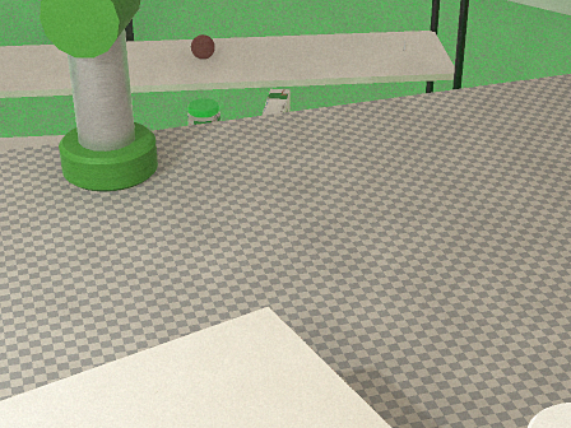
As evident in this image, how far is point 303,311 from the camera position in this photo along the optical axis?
813 millimetres

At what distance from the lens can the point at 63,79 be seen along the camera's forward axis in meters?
1.778

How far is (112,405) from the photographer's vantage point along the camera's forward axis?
61.0 cm

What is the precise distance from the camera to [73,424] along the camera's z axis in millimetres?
596

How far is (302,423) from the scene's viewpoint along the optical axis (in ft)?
1.955

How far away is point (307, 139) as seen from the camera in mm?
1076

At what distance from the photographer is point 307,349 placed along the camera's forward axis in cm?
65.6
